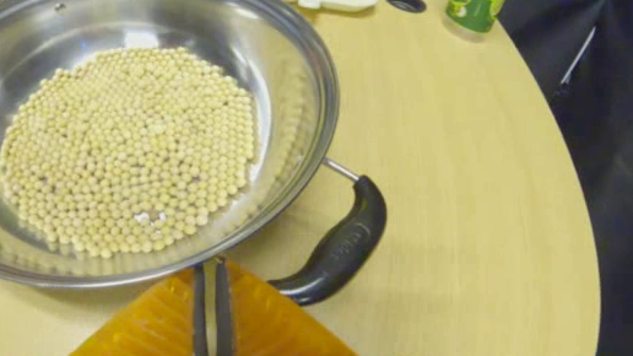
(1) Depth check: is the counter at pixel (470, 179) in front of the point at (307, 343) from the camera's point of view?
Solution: No
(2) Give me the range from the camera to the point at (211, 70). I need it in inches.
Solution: 10.6 in
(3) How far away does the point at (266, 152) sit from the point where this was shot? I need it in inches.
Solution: 9.5 in
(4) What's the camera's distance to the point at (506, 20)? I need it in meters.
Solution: 0.716 m
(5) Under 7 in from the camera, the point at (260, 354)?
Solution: Yes
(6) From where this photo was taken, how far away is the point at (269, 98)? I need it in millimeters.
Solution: 256 mm
